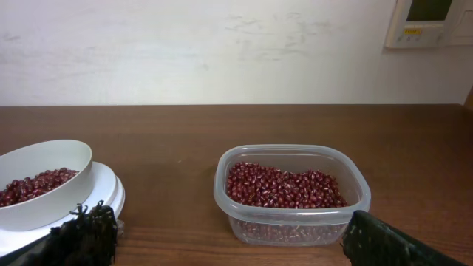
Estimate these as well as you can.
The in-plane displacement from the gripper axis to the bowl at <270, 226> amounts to 0.035 m right and 0.116 m down.
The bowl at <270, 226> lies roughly 0.163 m from the fingertips.
